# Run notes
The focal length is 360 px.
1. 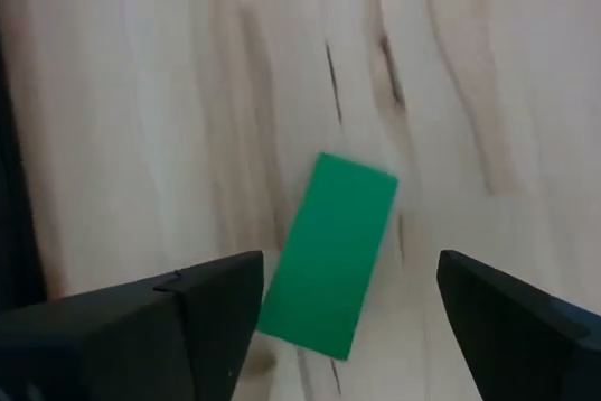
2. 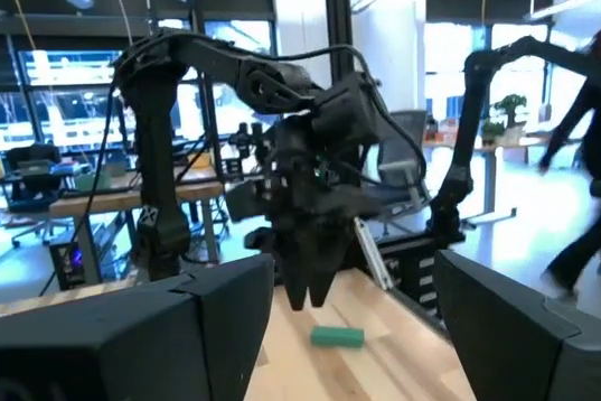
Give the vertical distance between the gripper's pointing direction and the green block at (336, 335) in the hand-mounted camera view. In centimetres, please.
down by 29.3
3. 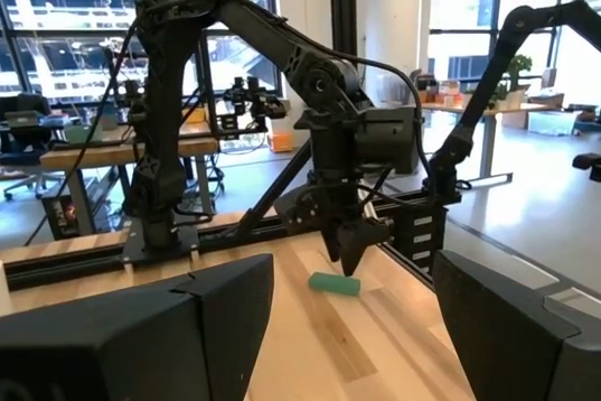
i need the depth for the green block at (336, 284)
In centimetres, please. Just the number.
53.1
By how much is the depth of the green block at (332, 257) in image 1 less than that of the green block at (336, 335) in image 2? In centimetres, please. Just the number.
39.8
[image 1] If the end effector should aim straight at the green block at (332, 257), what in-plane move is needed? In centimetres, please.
left by 0.6, then up by 0.1
